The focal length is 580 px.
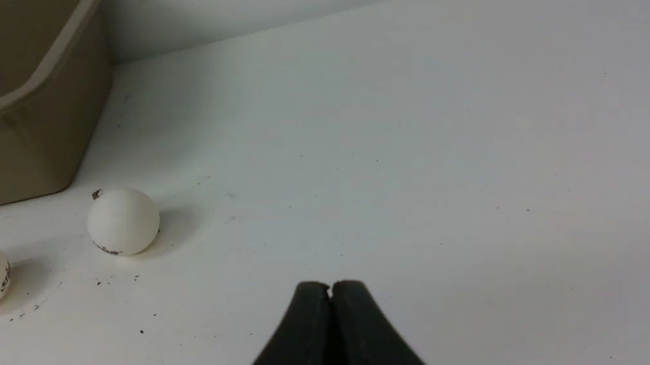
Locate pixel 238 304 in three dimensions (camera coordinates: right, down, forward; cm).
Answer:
(-4.6, 6.5, 31.0)

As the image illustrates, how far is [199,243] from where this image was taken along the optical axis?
35.2 cm

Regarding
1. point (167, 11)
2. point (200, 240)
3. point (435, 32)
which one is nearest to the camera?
point (200, 240)

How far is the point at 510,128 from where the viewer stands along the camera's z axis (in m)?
0.378

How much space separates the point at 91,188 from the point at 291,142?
14.9 cm

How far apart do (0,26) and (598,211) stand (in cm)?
50.8

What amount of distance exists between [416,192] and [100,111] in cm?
29.1

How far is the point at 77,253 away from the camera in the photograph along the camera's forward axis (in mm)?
367

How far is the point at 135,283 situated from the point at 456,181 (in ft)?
0.647

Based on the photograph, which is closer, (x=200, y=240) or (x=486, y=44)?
(x=200, y=240)

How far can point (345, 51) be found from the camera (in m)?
0.501

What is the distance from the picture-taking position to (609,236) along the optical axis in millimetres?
298

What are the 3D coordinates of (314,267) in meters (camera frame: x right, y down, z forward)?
(-0.006, 0.047, 0.320)

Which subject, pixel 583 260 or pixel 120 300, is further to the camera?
pixel 120 300

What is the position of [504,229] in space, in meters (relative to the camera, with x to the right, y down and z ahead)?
(0.095, 0.025, 0.314)

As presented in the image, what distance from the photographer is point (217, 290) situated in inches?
12.63

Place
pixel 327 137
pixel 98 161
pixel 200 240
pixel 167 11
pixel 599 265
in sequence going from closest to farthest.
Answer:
1. pixel 599 265
2. pixel 200 240
3. pixel 327 137
4. pixel 98 161
5. pixel 167 11

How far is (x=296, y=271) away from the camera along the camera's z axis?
0.320m

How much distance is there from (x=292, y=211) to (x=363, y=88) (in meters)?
0.139

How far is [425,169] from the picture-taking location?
1.193ft

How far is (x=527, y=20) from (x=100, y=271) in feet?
1.230

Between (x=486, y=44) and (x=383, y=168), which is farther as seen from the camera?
(x=486, y=44)

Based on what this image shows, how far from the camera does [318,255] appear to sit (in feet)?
1.070
